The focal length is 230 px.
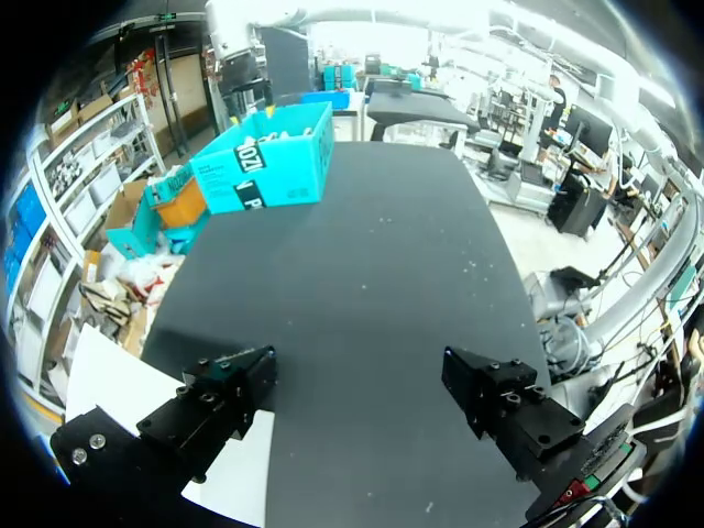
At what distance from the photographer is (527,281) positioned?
3.151ft

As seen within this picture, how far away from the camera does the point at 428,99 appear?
153.1cm

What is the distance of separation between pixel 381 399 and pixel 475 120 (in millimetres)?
3593

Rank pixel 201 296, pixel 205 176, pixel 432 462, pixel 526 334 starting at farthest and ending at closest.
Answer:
pixel 205 176, pixel 201 296, pixel 526 334, pixel 432 462

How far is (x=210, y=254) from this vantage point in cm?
40.4

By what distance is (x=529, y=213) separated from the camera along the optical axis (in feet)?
5.64

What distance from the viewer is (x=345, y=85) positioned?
1397 mm

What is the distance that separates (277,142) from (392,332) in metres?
0.39

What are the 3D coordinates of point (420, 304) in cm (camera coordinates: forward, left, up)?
(33.5, -9.1, -5.0)

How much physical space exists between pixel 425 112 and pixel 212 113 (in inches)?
121.20

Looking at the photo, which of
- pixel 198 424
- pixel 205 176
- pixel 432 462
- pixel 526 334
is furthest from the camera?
pixel 205 176

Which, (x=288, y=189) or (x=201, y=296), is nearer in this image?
(x=201, y=296)

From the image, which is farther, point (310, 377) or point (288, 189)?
point (288, 189)

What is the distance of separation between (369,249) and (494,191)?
6.303 feet

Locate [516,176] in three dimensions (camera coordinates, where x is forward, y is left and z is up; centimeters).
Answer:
(156.3, -136.7, 81.7)

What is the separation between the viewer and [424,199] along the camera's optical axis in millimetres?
500

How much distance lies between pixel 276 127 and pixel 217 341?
2.333 ft

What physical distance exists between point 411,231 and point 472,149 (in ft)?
9.38

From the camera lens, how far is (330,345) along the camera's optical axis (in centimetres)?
29.7

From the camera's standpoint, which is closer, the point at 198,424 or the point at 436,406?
the point at 198,424

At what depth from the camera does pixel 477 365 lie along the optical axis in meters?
0.08

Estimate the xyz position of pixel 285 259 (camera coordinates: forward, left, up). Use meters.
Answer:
(0.394, 0.129, 0.020)

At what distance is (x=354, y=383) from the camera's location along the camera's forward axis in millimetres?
265
